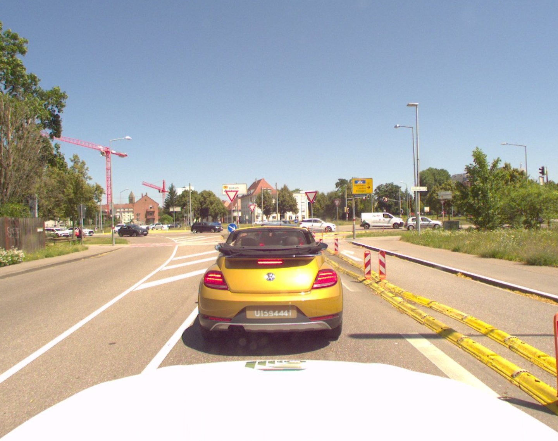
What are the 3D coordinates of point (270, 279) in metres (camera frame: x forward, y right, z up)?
(4.31, -0.10, -0.66)

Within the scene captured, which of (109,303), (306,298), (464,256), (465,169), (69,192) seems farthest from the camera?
(69,192)

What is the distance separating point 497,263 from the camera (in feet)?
36.3

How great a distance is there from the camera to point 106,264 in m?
15.2

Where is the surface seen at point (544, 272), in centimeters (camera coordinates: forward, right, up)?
(923, 640, -123)

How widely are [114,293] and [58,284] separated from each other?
121 inches

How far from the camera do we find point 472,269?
10217mm

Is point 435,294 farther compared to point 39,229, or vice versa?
point 39,229

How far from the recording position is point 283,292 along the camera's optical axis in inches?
167

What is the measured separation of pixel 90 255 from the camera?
64.6ft

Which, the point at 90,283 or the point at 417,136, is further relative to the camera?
the point at 417,136

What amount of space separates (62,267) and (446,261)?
1457 cm

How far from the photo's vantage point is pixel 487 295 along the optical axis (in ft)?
24.1

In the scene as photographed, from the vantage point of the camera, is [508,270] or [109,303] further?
[508,270]

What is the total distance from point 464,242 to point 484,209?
12.3 m

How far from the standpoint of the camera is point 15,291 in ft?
30.4

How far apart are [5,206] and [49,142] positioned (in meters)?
8.02

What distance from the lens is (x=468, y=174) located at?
25.6m

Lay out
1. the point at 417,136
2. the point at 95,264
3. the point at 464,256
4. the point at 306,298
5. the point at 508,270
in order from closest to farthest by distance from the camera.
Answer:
1. the point at 306,298
2. the point at 508,270
3. the point at 464,256
4. the point at 95,264
5. the point at 417,136

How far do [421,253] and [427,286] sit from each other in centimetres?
687

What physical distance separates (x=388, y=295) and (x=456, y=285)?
7.71 feet

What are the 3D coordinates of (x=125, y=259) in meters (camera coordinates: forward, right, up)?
(17.52, -7.22, -1.79)

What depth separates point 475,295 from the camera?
738cm
